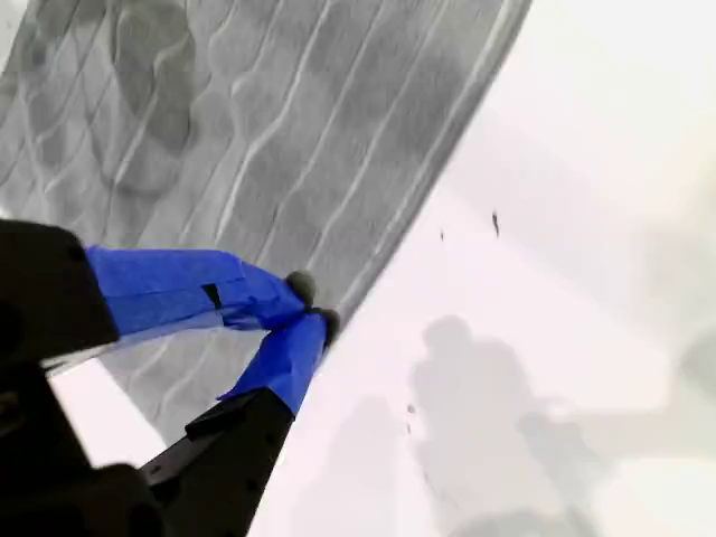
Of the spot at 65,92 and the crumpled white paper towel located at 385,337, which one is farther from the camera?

I can't see the crumpled white paper towel here.

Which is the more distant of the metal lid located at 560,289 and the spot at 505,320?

I don't see a metal lid.

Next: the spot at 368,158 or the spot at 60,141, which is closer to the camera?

The nearer to the camera, of the spot at 368,158 and the spot at 60,141, is the spot at 368,158.

